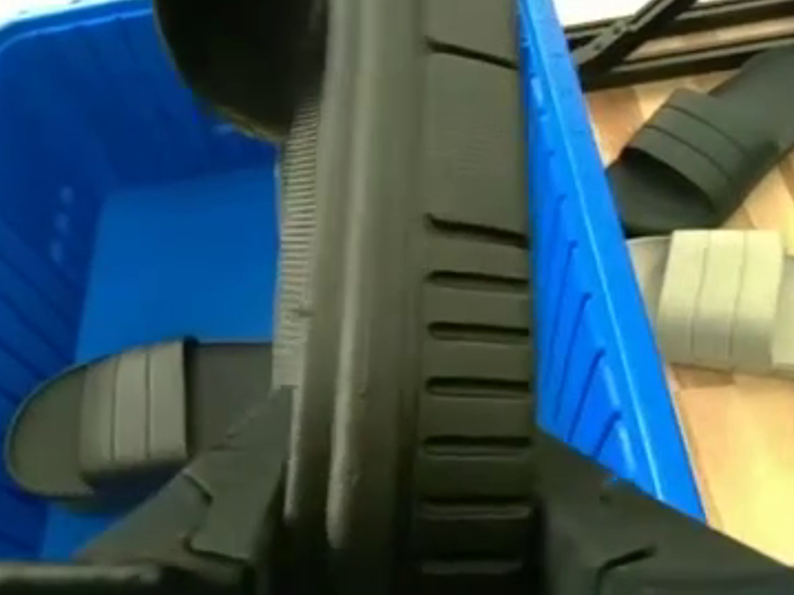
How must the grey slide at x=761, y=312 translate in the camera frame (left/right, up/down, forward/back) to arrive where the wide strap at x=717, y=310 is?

2.2 cm left, then 0.1 cm up, then 1.4 cm forward

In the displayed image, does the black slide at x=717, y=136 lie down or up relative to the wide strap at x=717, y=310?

up

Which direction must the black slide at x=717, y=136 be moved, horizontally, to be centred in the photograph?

left

